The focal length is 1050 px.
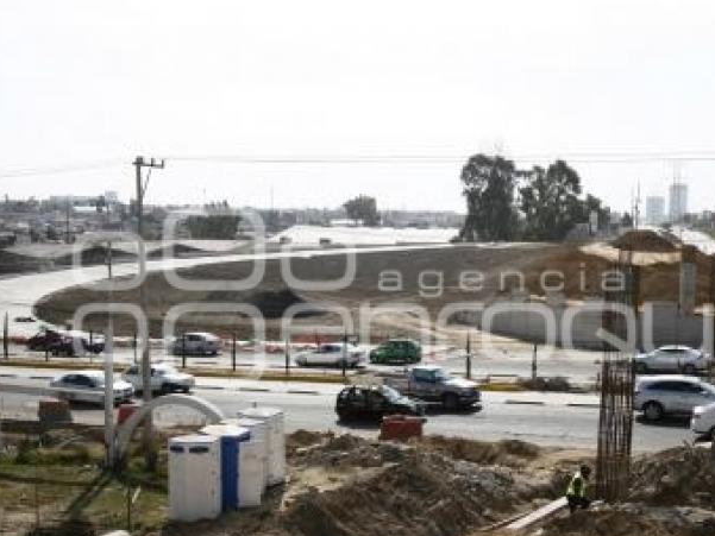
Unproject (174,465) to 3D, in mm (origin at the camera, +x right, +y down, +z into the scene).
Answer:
(-3106, 3354, 17950)

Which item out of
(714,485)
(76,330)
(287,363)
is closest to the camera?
(714,485)

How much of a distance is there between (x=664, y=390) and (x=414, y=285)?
156 ft

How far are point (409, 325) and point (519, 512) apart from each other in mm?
36410

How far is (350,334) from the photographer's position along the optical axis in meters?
53.3

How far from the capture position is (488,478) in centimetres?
2139

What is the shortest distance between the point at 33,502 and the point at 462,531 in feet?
26.4

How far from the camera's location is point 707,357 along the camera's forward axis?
130 ft

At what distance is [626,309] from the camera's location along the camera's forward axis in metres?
41.2

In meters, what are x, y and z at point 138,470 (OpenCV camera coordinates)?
(-4.62, 4.27, 22.37)

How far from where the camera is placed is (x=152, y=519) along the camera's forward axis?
18.7m

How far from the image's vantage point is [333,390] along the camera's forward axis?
35330 millimetres

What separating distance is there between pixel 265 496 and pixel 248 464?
128 centimetres

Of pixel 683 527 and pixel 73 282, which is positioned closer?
pixel 683 527

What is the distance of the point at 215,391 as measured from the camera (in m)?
35.2

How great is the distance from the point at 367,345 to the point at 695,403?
2401 cm

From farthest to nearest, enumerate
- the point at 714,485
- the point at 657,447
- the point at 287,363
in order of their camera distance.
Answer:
the point at 287,363, the point at 657,447, the point at 714,485

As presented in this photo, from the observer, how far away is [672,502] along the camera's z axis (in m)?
21.1

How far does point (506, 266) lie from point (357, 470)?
5964cm

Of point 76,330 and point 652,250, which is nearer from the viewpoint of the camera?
point 76,330

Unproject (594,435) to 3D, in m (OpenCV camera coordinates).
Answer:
(6.22, 4.41, 27.32)

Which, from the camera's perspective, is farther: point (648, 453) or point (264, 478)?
point (648, 453)

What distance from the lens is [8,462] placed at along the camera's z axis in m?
23.1
